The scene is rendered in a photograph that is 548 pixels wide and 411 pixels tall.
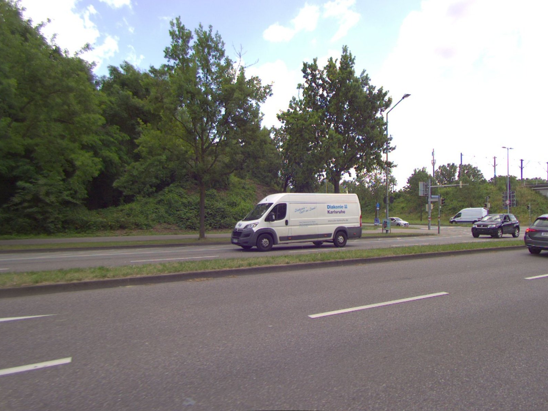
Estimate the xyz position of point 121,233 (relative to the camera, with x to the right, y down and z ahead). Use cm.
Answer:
(-929, 164, 2098)

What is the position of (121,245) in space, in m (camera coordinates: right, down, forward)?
(-7.05, 1.78, 15.93)

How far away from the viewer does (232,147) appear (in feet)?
61.7

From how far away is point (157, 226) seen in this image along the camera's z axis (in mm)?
24020

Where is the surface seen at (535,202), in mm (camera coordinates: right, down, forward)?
(45559, -573, 56803)

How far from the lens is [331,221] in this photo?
15.8m

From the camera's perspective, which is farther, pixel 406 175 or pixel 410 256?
pixel 406 175

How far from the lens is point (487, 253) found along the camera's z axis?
10707 millimetres

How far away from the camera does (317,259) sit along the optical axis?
856cm

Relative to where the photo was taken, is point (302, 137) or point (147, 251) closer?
point (147, 251)

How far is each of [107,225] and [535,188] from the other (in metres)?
71.2

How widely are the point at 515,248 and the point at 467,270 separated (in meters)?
5.79

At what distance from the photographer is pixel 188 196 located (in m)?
28.1

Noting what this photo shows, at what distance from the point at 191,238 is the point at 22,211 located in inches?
453

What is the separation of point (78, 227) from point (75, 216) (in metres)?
0.71

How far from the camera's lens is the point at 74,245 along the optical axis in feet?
51.1

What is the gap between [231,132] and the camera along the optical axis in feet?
60.6

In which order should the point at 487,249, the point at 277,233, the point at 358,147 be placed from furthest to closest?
1. the point at 358,147
2. the point at 277,233
3. the point at 487,249

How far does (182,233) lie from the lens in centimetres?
2122

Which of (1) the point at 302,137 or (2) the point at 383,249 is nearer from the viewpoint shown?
(2) the point at 383,249

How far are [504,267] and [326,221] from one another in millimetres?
8127

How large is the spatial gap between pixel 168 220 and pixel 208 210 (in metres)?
3.57

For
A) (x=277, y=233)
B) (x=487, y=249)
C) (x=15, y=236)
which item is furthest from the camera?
(x=15, y=236)
